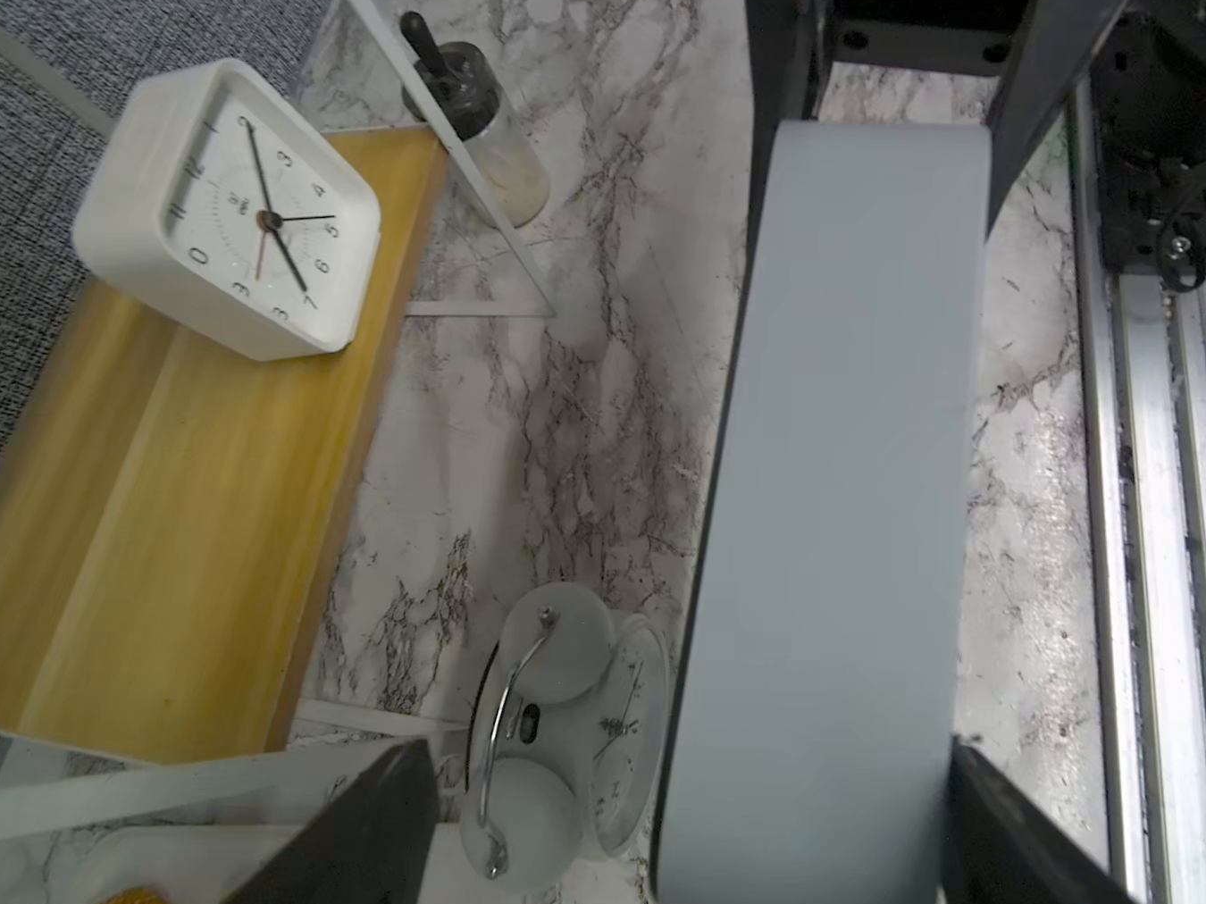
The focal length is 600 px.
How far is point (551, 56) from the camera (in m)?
0.538
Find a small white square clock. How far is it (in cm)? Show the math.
Position in the image: (228, 221)
Opposite edges: (186, 324), (294, 111)
Span in the image = √((294 − 186)² + (324 − 111)²) = 239 px
True span ≈ 9.1 cm
Distance = focal length × true span ÷ span in the image = 600 × 9.1 ÷ 239 = 22.8 cm
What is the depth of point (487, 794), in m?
0.205
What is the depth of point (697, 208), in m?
0.456
